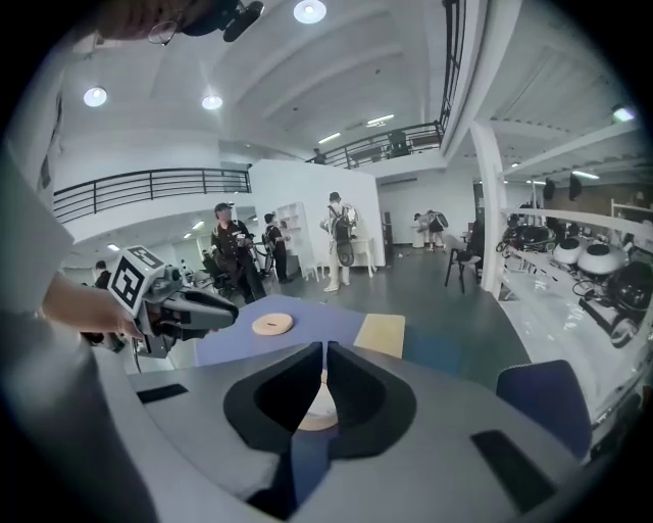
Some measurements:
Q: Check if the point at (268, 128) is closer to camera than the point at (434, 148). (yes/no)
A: no
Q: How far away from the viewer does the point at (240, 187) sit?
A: 14.3 ft
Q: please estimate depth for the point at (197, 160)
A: 10.1 ft
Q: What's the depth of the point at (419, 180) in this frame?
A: 13.5 ft
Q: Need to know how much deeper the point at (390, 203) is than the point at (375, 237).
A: 5.5 ft
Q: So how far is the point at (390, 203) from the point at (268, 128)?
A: 18.0 ft
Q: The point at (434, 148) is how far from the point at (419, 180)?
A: 3.6 ft
